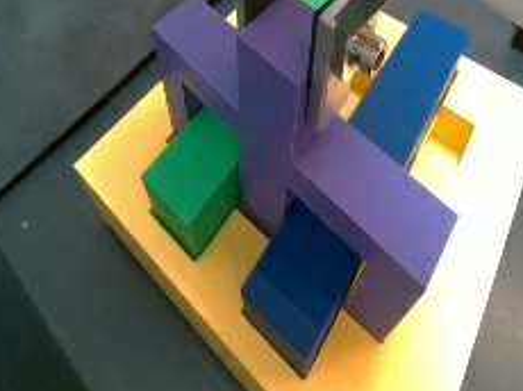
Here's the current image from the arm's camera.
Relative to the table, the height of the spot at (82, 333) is 0.0 centimeters.
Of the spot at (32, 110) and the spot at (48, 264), the spot at (32, 110) is higher.
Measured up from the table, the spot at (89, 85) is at 1.7 centimeters.
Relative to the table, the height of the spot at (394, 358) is 5.3 centimeters.
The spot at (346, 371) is 5.3 centimeters above the table.
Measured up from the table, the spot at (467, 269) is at 5.3 centimeters.
